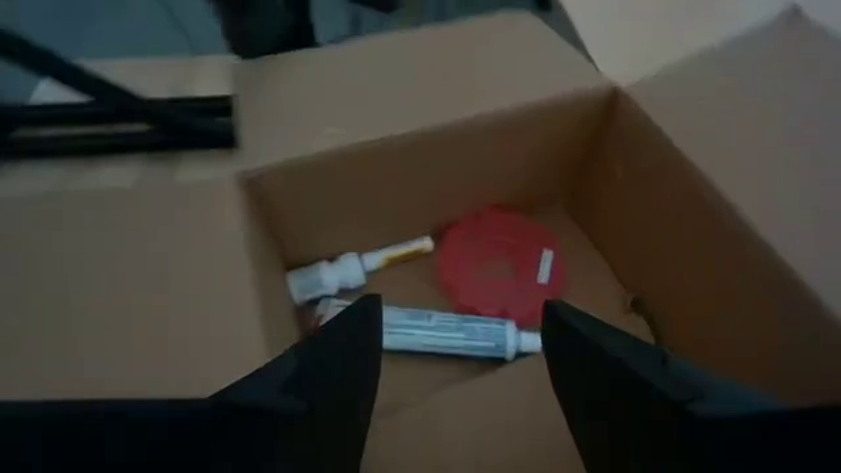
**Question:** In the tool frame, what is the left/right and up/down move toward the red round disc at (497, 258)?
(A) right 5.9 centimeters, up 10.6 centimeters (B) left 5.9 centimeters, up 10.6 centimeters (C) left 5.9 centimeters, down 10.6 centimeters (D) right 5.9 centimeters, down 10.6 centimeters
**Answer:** D

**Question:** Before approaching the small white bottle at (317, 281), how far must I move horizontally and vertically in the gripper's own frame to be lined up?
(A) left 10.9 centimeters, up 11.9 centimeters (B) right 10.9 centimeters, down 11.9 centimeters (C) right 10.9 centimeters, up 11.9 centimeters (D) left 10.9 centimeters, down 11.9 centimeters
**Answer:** D

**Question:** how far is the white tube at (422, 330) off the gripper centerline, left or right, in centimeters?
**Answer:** Left 1.2 centimeters.

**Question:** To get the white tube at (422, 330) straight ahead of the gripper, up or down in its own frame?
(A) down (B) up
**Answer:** A

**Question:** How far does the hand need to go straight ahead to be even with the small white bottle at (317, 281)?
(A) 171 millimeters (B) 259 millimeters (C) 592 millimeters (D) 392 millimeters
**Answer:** B

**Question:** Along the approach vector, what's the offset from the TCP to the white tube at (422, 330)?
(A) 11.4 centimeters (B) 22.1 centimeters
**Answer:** B

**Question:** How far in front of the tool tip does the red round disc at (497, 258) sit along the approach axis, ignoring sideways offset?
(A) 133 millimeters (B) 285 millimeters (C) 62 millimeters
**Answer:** B

